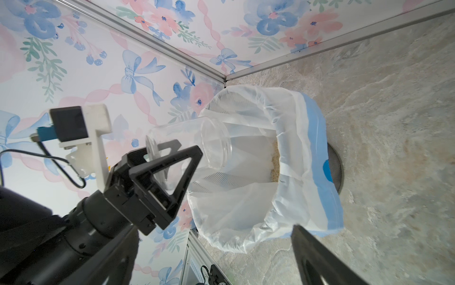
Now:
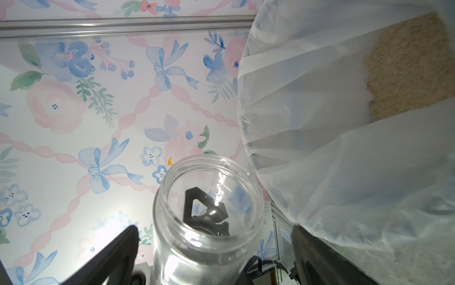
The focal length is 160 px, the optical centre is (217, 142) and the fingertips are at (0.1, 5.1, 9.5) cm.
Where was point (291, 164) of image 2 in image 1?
[213, 195]
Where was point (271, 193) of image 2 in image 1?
[193, 213]
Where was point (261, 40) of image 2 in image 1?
[218, 105]
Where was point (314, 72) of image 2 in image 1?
[245, 138]
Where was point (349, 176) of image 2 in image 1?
[244, 211]
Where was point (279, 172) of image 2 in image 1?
[203, 198]
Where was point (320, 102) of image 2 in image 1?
[243, 158]
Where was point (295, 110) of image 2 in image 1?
[228, 158]
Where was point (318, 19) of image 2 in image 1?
[252, 110]
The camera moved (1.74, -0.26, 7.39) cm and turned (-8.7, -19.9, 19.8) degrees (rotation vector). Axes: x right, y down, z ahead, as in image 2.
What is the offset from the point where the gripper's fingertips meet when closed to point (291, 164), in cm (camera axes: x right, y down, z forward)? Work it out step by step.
Match in image 1: (213, 195)
Lens distortion: small
Without the rotation = (213, 195) rotated by (8.7, 19.9, -19.8) degrees = (284, 160)
Parallax in x = 284 - 291 = -7 px, too small to triangulate
Estimated depth ~ 24.5 cm
Right of the camera ~ 11.4 cm
Down from the camera ~ 3.2 cm
Offset = (right, down, depth) - fingertips = (11.4, 3.2, 24.5) - (0.1, 5.1, 9.5) = (11.3, -1.9, 15.0) cm
Between the fingers? no
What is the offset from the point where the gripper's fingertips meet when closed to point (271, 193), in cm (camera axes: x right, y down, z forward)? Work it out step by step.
Match in image 1: (193, 213)
Lens distortion: small, but non-square pixels can throw off triangulation
Estimated depth ~ 22.5 cm
Right of the camera ~ 7.7 cm
Down from the camera ~ 6.7 cm
Offset = (right, down, depth) - fingertips = (7.7, 6.7, 22.5) - (0.1, 5.1, 9.5) = (7.6, 1.6, 13.0) cm
Between the fingers? no
